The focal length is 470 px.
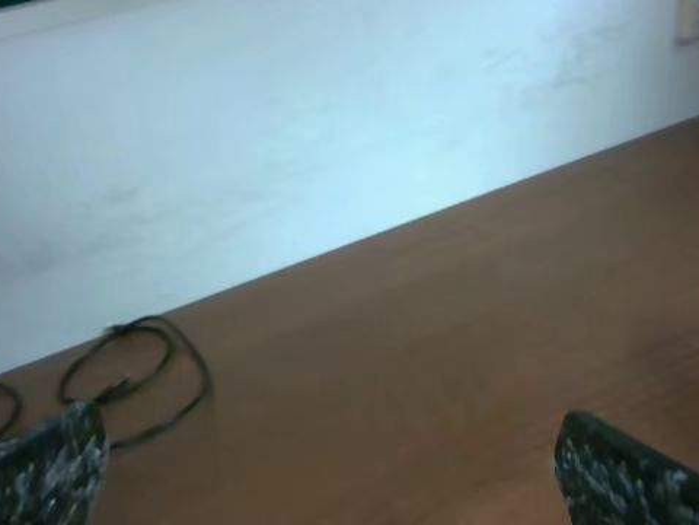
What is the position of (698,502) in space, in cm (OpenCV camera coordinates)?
(4.6, 3.2, 6.3)

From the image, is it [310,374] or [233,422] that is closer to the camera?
[233,422]

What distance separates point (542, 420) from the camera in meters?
0.38

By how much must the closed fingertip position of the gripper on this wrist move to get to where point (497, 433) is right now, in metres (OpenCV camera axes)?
(0.119, 0.101, 0.278)

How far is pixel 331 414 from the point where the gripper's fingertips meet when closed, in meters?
0.35

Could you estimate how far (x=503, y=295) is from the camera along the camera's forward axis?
0.52m

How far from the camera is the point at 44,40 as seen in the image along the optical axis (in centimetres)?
48.4

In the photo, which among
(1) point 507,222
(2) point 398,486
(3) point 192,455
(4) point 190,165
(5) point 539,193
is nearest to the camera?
(2) point 398,486

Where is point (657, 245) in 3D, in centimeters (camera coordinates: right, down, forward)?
(34.6, -1.9, 53.5)

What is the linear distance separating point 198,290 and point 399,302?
0.952ft

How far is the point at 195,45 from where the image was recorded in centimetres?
53.4

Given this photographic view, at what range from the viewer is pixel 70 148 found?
53.2cm

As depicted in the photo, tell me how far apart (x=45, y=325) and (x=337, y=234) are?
16.08 inches

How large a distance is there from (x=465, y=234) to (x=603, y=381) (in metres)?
0.30

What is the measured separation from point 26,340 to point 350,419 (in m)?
0.46

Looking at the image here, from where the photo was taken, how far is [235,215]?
0.63 m

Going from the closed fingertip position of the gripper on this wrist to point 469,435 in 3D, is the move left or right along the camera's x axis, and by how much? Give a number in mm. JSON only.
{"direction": "right", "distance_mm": 99}

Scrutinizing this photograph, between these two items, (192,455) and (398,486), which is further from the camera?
(192,455)

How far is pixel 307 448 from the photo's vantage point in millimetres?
402

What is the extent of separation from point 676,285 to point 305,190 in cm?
44.2

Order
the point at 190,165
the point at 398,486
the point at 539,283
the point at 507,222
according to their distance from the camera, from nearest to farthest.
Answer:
the point at 398,486, the point at 539,283, the point at 190,165, the point at 507,222

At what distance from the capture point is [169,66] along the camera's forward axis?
0.53 meters

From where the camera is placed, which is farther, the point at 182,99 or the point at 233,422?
the point at 182,99

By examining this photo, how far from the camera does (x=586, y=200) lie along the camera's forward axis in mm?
659

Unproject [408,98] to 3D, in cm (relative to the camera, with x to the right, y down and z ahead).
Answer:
(8.0, -22.3, 64.6)

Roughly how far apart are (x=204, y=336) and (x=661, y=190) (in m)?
0.63

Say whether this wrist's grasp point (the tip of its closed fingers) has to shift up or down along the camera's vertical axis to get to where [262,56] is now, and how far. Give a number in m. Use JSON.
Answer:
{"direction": "up", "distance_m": 0.280}
